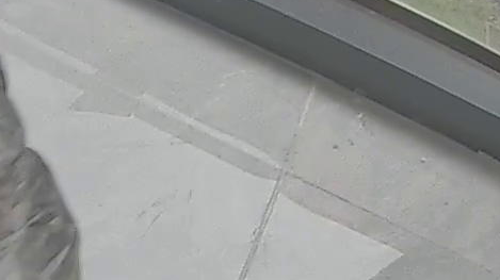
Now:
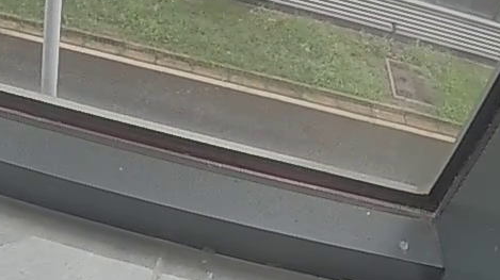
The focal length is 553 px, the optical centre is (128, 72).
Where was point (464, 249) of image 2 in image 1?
out of view
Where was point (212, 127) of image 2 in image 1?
out of view
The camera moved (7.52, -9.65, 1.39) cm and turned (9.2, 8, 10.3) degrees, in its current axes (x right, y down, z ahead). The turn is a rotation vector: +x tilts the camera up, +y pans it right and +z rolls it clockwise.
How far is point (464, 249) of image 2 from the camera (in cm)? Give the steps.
Match in image 1: out of view, so can't triangulate
Depth: about 42.3 cm
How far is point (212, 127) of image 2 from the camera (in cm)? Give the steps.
Match in image 1: out of view, so can't triangulate
Depth: about 52.2 cm
